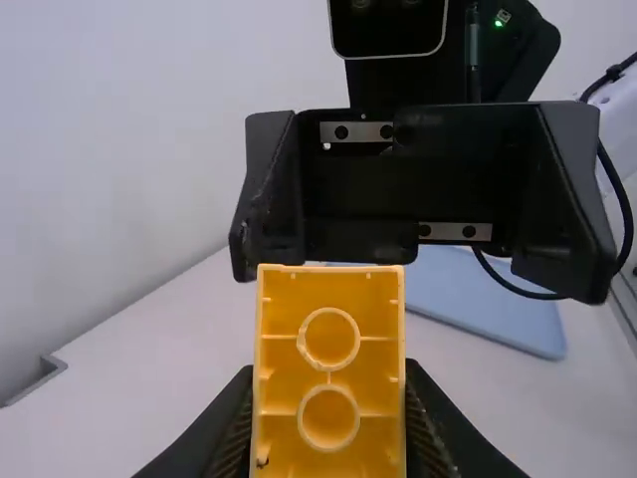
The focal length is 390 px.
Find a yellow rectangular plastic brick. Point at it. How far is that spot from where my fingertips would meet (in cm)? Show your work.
Where the fingertips would meet: at (329, 383), depth ≈ 9.5 cm
Yellow rectangular plastic brick: at (328, 410), depth ≈ 8.0 cm
Forward = object depth - fingertip depth = 8.0 - 9.5 = -1.5 cm
Right of the fingertips ≈ 0.0 cm
Down from the fingertips ≈ 0.0 cm
Distance = √(forward² + right² + down²) = √((-1.5)² + 0.0² + 0.0²) = 1.5 cm
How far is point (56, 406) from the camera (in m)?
0.36
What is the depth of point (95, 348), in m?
0.44
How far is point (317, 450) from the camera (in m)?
0.08
